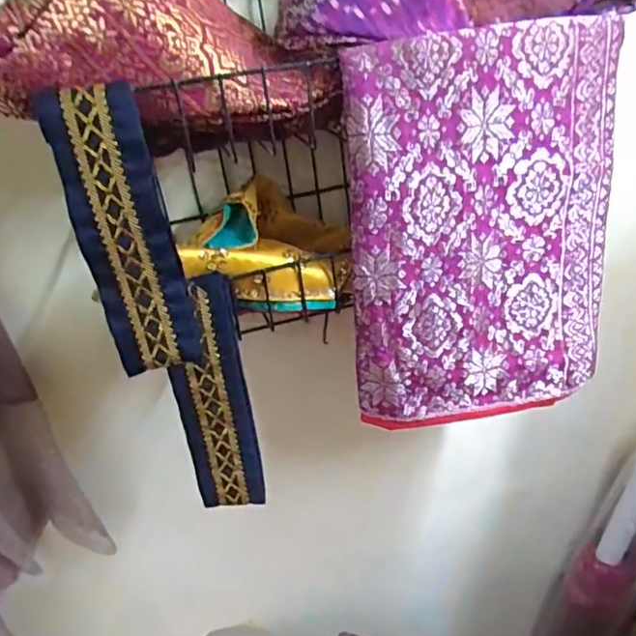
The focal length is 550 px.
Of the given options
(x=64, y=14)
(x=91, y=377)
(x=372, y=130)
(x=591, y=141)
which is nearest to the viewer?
(x=64, y=14)

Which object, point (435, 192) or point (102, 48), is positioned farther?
point (435, 192)

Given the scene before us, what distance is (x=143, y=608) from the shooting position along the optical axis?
0.622 meters

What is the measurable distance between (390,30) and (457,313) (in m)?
0.207

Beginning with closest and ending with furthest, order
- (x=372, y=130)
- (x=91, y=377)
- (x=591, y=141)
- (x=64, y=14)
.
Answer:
1. (x=64, y=14)
2. (x=372, y=130)
3. (x=591, y=141)
4. (x=91, y=377)

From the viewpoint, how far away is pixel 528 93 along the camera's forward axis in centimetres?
37.6

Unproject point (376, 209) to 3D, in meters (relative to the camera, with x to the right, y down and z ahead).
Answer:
(0.040, -0.075, 0.374)

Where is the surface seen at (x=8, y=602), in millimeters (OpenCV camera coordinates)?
(-302, 278, 539)

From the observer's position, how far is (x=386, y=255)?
39.0cm

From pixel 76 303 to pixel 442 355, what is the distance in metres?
0.310

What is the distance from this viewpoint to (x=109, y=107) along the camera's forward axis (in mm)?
302

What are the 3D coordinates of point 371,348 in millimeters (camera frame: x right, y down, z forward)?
(42, 24, 426)

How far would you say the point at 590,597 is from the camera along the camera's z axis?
775 mm

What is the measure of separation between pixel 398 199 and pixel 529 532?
0.664 meters

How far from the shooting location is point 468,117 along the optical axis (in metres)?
0.371

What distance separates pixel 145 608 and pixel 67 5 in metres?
0.598

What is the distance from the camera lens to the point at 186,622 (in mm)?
646

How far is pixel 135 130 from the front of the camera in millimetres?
306

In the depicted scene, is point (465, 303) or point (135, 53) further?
point (465, 303)

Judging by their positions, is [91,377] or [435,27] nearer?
[435,27]

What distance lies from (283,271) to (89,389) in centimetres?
23.5

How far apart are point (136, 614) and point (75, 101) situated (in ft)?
1.838

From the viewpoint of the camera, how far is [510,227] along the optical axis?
41.4 centimetres
